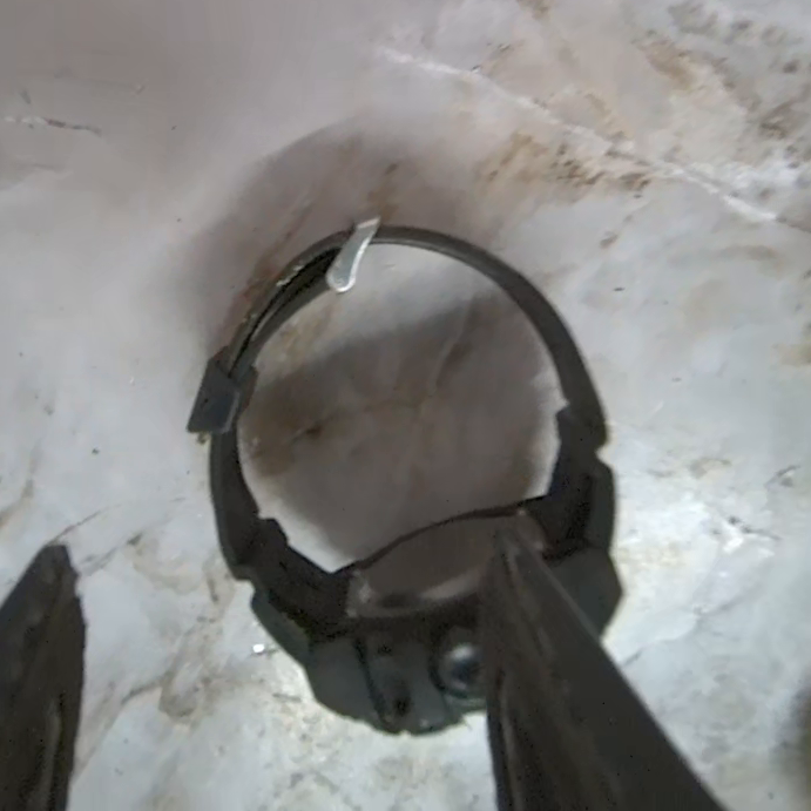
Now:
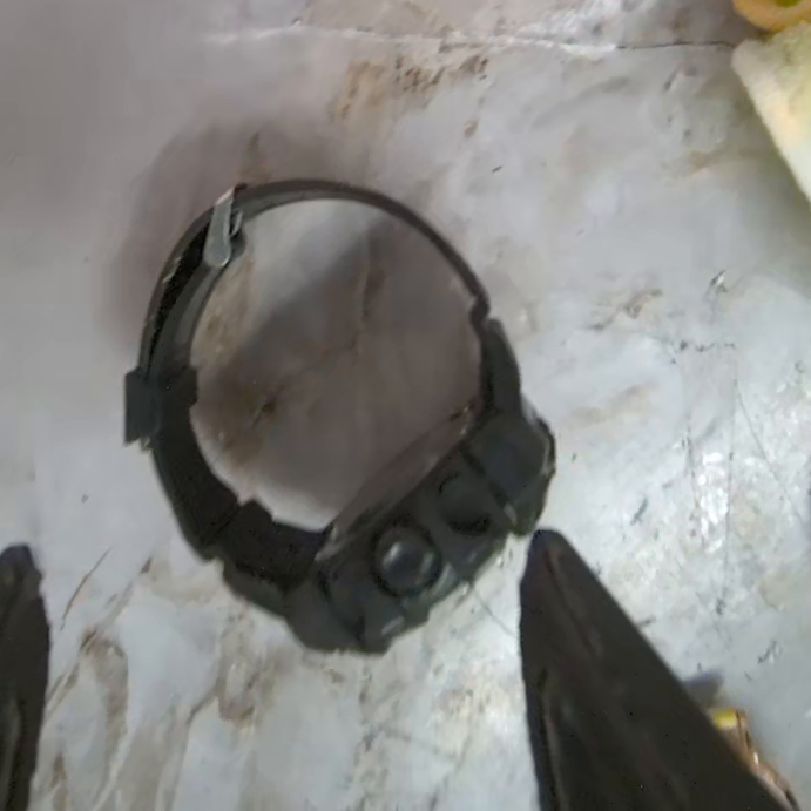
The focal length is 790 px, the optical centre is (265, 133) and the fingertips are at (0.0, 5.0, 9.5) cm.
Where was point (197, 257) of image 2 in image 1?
[318, 273]
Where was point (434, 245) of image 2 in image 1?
[548, 347]
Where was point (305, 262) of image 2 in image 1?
[399, 307]
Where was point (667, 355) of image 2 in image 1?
[713, 524]
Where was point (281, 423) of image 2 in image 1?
[320, 450]
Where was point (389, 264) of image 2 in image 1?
[480, 340]
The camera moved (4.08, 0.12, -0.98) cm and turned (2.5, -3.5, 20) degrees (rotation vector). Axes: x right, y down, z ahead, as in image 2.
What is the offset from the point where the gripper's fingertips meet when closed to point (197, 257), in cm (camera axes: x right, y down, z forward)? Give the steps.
Same point in image 1: (318, 273)
Lens distortion: small
With the camera's turn undone = (318, 273) rotated by (-2.5, 3.5, -20) degrees = (418, 274)
Parallax in x = 418 - 197 = 221 px
Pixels from centre = 418 - 265 = 153 px
Depth = (focal length * move right - pixels from centre * move ahead) / parallax = (790 * 4.08 - 153 * (-0.98)) / 221 = (3223.2 - (-149.94)) / 221 = 3373.14 / 221 = 15.3 cm
Right of the camera ~ -1.3 cm
Down from the camera ~ 2.2 cm
From the fingertips = (right, down, depth) - fingertips = (-1.3, 2.2, 15.3) - (0.0, 5.0, 9.5) = (-1.3, -2.8, 5.8) cm
Is that point where the fingertips would close? no
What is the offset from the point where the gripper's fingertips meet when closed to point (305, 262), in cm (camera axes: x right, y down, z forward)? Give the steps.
Same point in image 1: (399, 307)
Lens distortion: small
With the camera's turn undone = (399, 307) rotated by (-2.5, 3.5, -20) degrees = (509, 279)
Parallax in x = 509 - 305 = 204 px
Pixels from centre = 509 - 265 = 244 px
Depth = (focal length * move right - pixels from centre * move ahead) / parallax = (790 * 4.08 - 244 * (-0.98)) / 204 = (3223.2 - (-239.12)) / 204 = 3462.32 / 204 = 17.0 cm
Right of the camera ~ 0.9 cm
Down from the camera ~ 2.6 cm
From the fingertips = (right, down, depth) - fingertips = (0.9, 2.6, 17.0) - (0.0, 5.0, 9.5) = (0.9, -2.4, 7.5) cm
Is that point where the fingertips would close? no
